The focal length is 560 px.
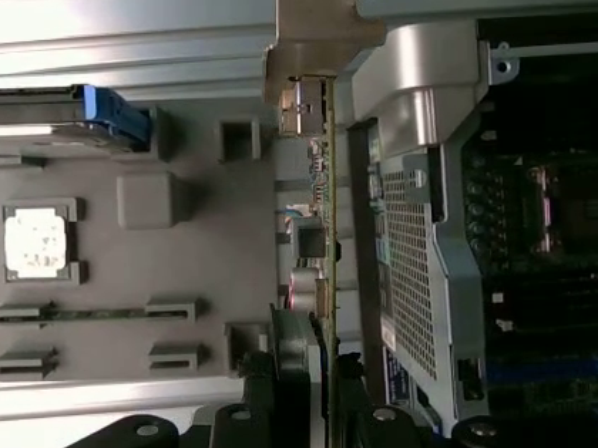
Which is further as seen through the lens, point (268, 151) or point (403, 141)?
point (268, 151)

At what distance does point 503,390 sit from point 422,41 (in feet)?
0.925

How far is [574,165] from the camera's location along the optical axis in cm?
41.9

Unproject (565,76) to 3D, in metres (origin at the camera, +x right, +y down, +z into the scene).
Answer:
(0.192, -0.107, 0.409)

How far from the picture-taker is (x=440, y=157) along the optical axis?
278 millimetres

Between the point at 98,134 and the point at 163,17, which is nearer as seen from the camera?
the point at 98,134

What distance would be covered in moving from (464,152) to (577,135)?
0.084m

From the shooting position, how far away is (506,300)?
0.415 metres

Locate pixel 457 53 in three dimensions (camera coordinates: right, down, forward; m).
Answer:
(0.073, -0.079, 0.259)

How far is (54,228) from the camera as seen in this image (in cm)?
39.5

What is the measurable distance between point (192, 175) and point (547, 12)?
29.9cm

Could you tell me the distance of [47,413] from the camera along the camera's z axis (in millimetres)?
424

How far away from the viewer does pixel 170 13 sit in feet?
1.358

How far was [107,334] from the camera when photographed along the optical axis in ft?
1.367

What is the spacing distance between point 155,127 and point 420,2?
22.2 centimetres

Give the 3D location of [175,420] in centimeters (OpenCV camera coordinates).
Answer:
(-9.4, 15.0, 42.8)

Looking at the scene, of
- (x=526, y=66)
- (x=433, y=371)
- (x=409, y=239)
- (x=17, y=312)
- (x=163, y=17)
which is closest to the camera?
(x=526, y=66)

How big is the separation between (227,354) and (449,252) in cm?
18.1

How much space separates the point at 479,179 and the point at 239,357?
0.215 meters

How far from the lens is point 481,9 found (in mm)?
429

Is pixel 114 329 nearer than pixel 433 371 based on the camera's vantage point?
No

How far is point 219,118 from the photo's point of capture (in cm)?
37.7

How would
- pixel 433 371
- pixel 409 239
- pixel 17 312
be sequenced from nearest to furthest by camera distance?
pixel 433 371
pixel 409 239
pixel 17 312
